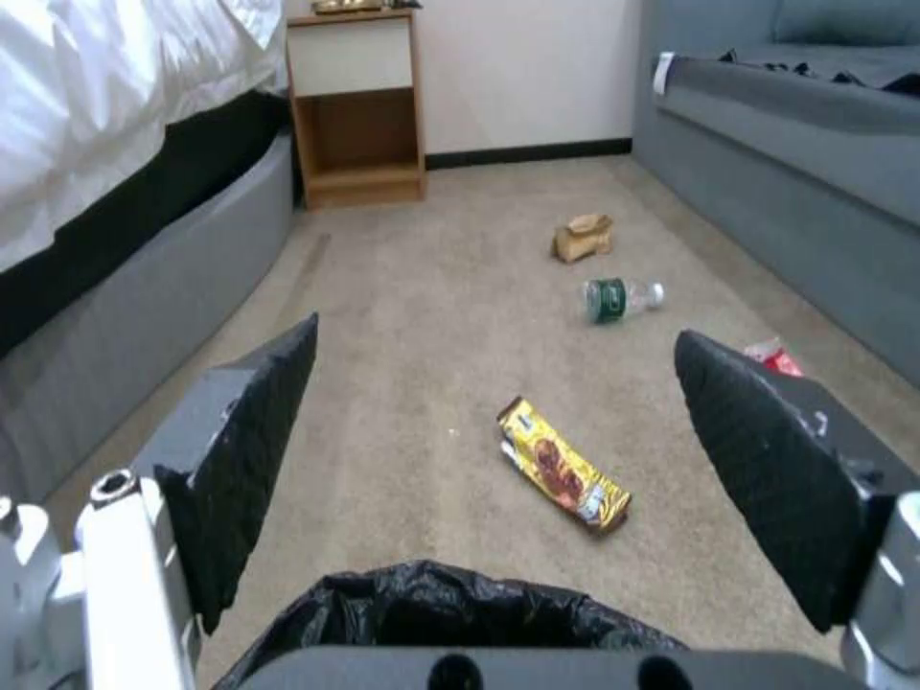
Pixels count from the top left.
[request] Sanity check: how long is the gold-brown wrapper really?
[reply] ~20.7 cm.
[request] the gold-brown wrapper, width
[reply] ~7.1 cm.
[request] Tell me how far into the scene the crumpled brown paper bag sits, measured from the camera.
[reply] ~115.6 cm.
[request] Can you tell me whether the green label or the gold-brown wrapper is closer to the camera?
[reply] The gold-brown wrapper.
